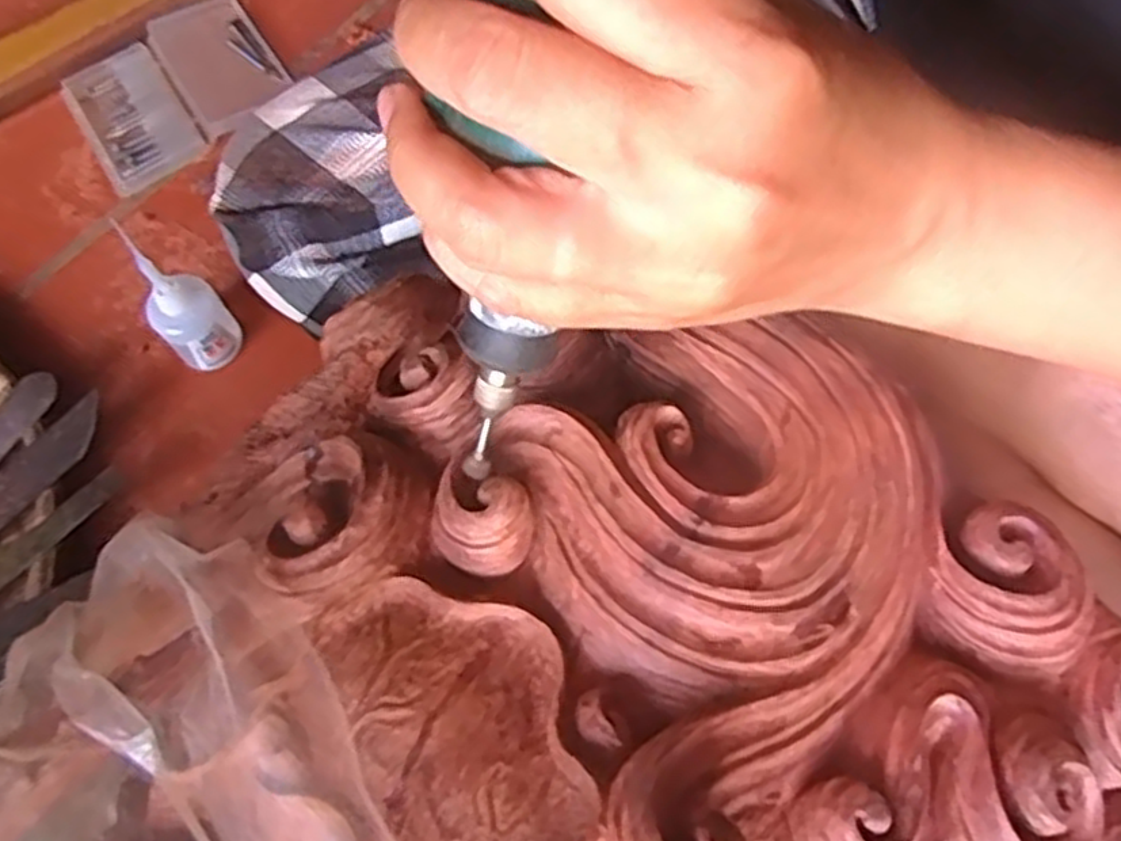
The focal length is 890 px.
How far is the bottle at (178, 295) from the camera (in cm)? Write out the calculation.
Edge pixels: (113, 223), (239, 354)
Actual span: about 9.3 cm
Apparent span = sqrt((239 - 113)^2 + (354 - 223)^2) = 182 px
Distance = focal length * actual span / apparent span = 890 * 9.3 / 182 = 45.5 cm
